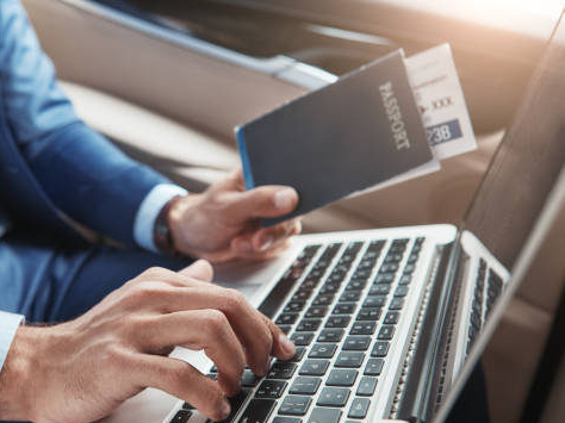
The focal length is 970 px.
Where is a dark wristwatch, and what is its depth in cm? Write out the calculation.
Position in the image: (165, 230)
Edges: (165, 253), (171, 198)
Size in pixels = √((171 - 165)² + (253 - 198)²) = 55 px
Actual size ≈ 4.5 cm
Distance = focal length · actual size / size in pixels = 970 · 4.5 / 55 = 79.4 cm
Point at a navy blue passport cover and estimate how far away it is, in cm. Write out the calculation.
Position in the image: (339, 136)
Edges: (243, 174), (415, 105)
Size in pixels = √((415 - 243)² + (174 - 105)²) = 185 px
Actual size ≈ 13.0 cm
Distance = focal length · actual size / size in pixels = 970 · 13.0 / 185 = 68.2 cm
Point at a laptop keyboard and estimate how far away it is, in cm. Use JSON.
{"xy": [324, 342], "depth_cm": 56.5}
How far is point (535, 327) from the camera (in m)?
0.798
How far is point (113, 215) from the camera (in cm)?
81.0
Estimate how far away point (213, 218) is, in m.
0.736
